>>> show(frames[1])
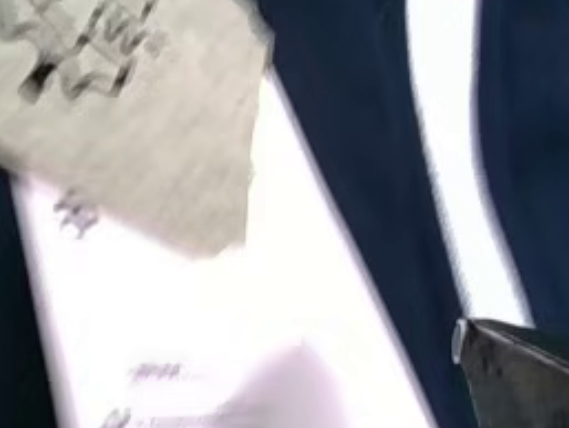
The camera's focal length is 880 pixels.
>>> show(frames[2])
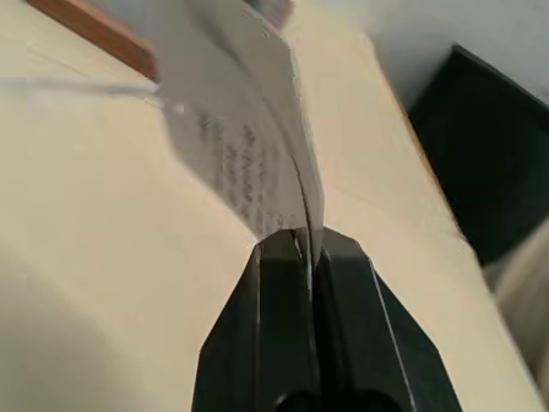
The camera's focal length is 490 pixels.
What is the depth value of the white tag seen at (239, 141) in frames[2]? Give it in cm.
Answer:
That's 10.6 cm.
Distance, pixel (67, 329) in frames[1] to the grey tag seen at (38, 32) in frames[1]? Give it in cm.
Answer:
They're about 4.1 cm apart.
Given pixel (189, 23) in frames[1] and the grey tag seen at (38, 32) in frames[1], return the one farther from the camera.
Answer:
Pixel (189, 23) in frames[1].
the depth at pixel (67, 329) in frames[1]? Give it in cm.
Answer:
The depth is 9.8 cm.
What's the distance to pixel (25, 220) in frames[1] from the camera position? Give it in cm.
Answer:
Depth: 10.3 cm.
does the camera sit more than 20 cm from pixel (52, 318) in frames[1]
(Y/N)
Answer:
N
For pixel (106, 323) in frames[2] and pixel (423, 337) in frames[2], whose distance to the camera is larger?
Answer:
Pixel (106, 323) in frames[2] is the farther one.
